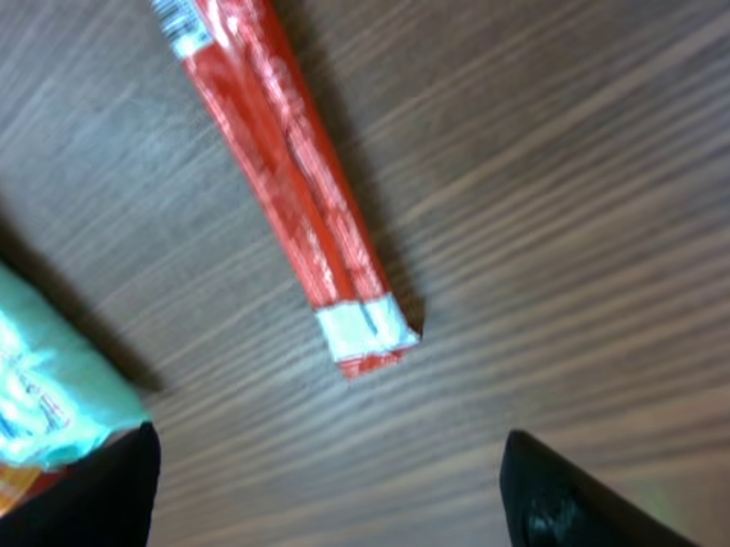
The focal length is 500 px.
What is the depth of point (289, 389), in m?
0.20
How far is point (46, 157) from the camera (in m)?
0.16
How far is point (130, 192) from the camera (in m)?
0.17
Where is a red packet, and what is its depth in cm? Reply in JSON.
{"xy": [224, 32], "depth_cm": 11.9}
